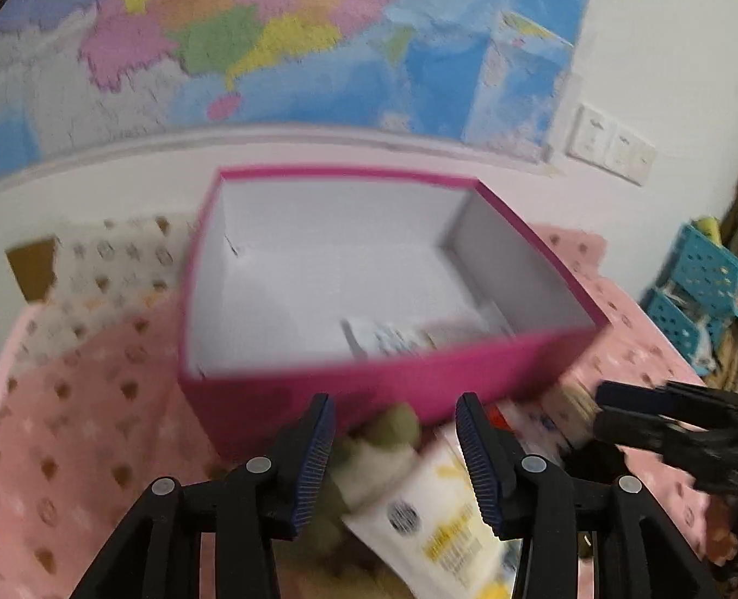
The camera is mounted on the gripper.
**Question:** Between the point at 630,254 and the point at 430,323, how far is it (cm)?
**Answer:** about 62.0 centimetres

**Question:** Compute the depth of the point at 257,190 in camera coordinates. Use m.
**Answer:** about 0.319 metres

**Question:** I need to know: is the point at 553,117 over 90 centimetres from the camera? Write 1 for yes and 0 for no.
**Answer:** 0

